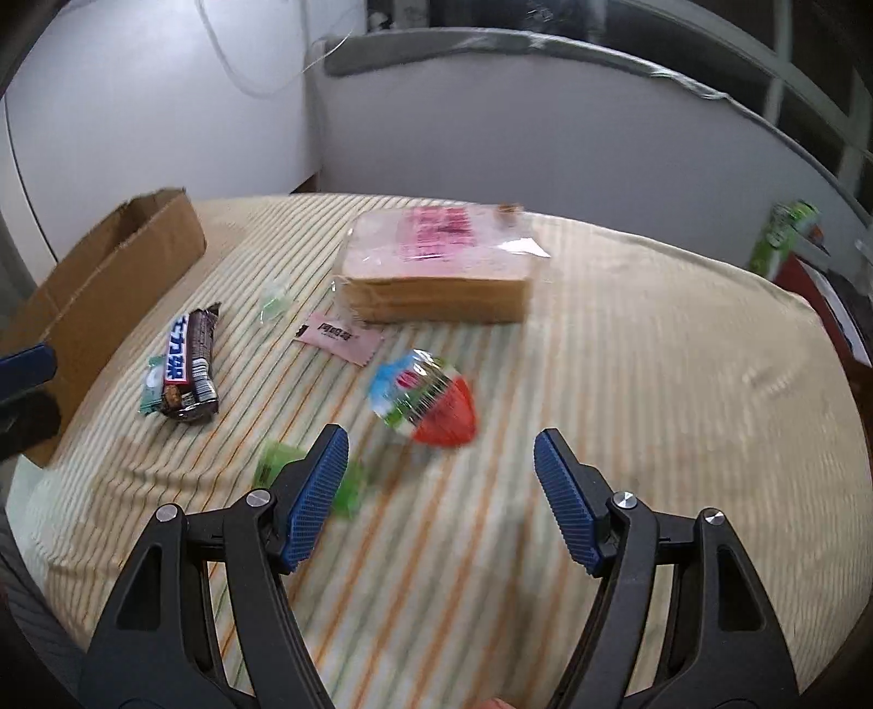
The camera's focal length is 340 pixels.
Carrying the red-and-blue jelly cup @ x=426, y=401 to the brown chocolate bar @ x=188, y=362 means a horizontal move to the left in the frame.
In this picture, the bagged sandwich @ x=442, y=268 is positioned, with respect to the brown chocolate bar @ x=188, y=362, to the right.
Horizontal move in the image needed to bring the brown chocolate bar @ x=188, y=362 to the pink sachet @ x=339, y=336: right.
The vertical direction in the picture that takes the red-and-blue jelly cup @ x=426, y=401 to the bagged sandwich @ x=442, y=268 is up.
